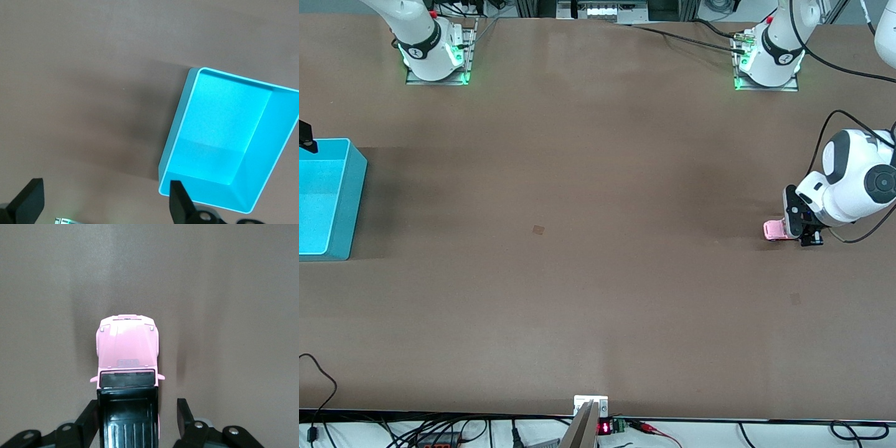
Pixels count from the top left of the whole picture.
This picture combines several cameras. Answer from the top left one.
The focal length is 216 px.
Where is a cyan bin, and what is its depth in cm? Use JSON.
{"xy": [177, 134], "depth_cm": 47.1}
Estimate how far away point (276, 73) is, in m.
0.531
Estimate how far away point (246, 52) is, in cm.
52.0
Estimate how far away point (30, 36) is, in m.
0.533
